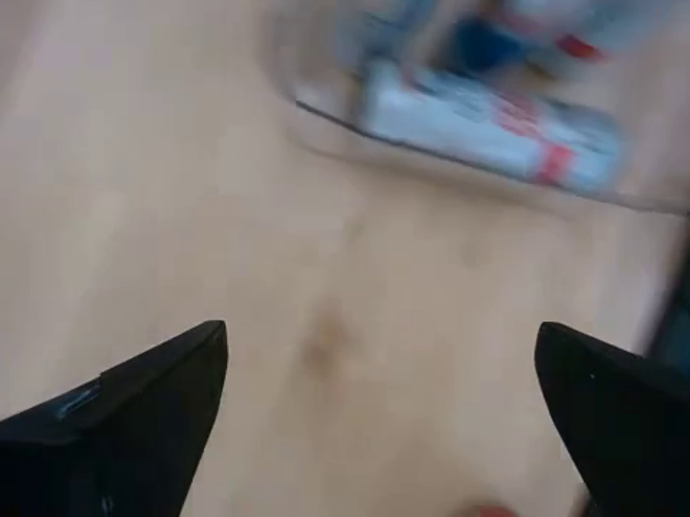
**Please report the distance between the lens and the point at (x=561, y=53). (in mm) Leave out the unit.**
304

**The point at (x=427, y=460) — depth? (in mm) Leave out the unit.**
330

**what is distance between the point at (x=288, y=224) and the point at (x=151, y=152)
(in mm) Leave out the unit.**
103

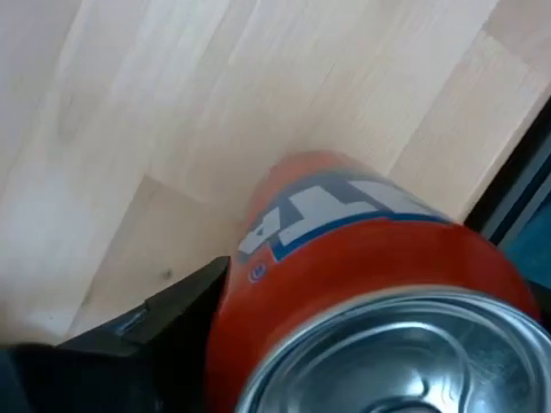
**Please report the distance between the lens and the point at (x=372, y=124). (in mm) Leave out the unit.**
167

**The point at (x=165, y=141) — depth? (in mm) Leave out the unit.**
165

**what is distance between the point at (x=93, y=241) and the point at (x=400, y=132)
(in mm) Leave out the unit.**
149

